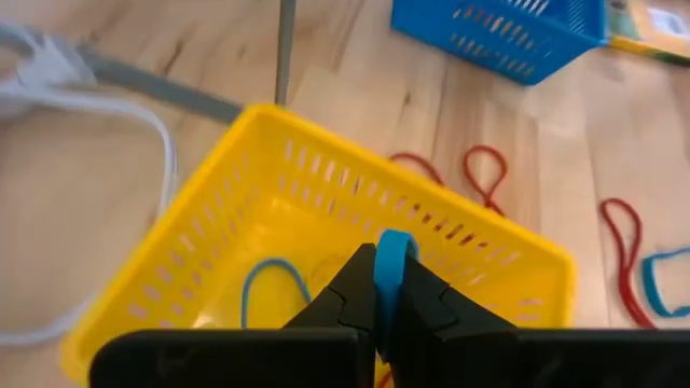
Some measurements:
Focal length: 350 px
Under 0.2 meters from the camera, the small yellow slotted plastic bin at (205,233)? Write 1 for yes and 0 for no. 1
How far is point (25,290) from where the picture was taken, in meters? 0.149 meters.
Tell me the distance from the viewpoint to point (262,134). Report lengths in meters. 0.153 meters.
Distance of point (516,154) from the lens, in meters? 0.246 meters.
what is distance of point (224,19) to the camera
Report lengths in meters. 0.244 meters.
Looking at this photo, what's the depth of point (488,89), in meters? 0.270 meters.
